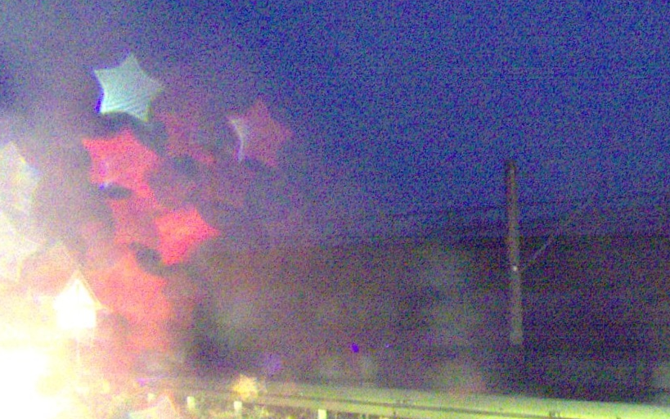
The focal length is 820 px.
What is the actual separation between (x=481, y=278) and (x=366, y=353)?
9366 mm

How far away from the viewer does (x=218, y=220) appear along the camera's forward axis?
46.8 metres

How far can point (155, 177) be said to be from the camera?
17686mm

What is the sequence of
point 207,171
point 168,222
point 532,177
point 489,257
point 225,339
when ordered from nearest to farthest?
point 532,177, point 168,222, point 489,257, point 207,171, point 225,339

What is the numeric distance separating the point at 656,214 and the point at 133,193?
57.8ft

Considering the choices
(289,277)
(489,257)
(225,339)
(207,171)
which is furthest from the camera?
(225,339)

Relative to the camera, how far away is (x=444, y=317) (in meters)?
36.4

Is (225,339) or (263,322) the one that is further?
(225,339)

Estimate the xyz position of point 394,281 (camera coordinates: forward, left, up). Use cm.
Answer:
(2786, -202, -239)

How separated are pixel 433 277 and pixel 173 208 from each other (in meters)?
10.2

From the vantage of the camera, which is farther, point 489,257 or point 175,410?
point 489,257

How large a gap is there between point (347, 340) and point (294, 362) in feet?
34.5

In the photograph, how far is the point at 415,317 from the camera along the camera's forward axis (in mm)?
37826

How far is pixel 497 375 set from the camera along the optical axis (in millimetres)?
32989

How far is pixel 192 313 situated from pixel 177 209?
132 feet

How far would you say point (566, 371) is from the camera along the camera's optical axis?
29918mm

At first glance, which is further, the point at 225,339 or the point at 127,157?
the point at 225,339

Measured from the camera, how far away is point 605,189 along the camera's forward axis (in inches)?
638

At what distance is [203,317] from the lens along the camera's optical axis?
55617 millimetres

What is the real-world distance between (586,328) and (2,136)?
20390mm

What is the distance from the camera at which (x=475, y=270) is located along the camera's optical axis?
22876mm

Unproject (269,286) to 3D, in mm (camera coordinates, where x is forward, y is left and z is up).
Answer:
(34098, 2566, -3042)

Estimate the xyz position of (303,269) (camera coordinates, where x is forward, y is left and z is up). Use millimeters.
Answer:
(29222, 1051, -2045)
